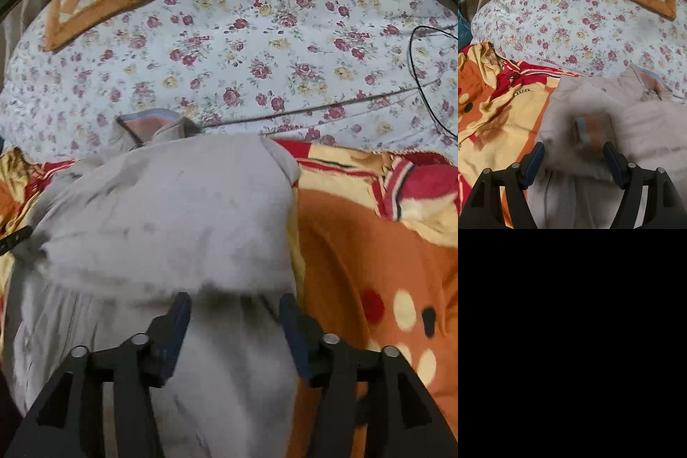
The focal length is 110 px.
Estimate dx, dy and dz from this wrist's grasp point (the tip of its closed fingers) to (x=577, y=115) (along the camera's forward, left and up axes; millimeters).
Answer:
(26, -6, 35)

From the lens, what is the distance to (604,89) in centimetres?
22.7

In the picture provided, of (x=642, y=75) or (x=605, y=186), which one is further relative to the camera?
(x=642, y=75)

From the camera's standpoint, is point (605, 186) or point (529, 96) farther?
point (529, 96)

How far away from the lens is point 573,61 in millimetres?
277

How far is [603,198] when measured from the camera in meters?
0.098

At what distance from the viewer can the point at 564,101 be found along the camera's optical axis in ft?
0.568

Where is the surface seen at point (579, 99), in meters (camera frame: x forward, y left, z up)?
(0.174, -0.011, 0.025)

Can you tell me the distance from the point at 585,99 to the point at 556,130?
72mm

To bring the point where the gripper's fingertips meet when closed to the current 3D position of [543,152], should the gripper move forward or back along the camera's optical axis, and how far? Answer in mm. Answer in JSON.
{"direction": "back", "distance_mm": 24}

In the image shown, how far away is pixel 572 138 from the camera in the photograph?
0.135 metres

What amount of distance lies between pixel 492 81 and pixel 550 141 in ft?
0.892

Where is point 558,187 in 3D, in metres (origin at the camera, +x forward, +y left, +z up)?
(0.105, 0.017, -0.085)

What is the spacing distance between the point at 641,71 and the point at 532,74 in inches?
12.30

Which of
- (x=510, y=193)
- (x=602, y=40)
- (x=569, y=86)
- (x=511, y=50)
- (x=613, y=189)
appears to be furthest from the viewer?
(x=511, y=50)

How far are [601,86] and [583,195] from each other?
0.685 feet

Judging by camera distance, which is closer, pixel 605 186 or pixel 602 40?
pixel 605 186

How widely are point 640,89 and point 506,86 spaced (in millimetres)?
358

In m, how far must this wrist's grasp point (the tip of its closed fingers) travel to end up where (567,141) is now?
0.008

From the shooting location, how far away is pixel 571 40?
251 millimetres

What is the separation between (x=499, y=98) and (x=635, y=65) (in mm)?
373

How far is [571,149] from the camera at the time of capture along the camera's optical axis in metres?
0.127

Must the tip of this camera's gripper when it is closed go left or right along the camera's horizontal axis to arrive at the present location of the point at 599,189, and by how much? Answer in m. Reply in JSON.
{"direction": "right", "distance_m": 0.032}

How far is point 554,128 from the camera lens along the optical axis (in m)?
0.142

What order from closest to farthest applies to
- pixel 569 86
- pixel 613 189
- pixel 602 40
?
pixel 613 189 < pixel 569 86 < pixel 602 40

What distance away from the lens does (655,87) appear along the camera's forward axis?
9.47 inches

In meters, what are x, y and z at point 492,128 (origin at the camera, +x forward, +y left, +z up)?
(0.159, 0.148, -0.026)
